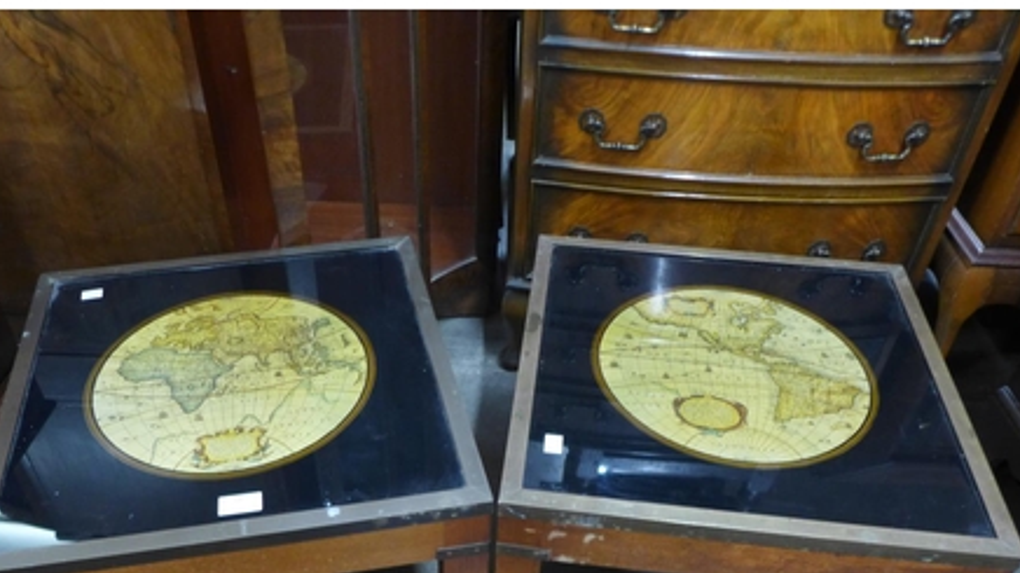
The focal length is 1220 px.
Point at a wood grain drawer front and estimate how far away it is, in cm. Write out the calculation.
Position in the image: (789, 33)
Opposite edges: (546, 29), (1004, 33)
Apparent size = sqrt((1004 - 546)**2 + (33 - 29)**2) = 458 px
Real size ~ 52.0 cm
Distance from the camera = focal length * real size / apparent size = 1220 * 52.0 / 458 = 138.5 cm
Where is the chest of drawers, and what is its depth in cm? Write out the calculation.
Position in the image: (752, 132)
Opposite edges: (518, 150), (995, 104)
Apparent size = sqrt((995 - 518)**2 + (150 - 104)**2) = 479 px
Real size ~ 57.8 cm
Distance from the camera = focal length * real size / apparent size = 1220 * 57.8 / 479 = 147.2 cm
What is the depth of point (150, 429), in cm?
125.9
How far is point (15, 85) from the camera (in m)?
1.619
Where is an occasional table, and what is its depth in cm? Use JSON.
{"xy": [221, 450], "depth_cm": 123.5}
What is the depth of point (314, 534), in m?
1.175
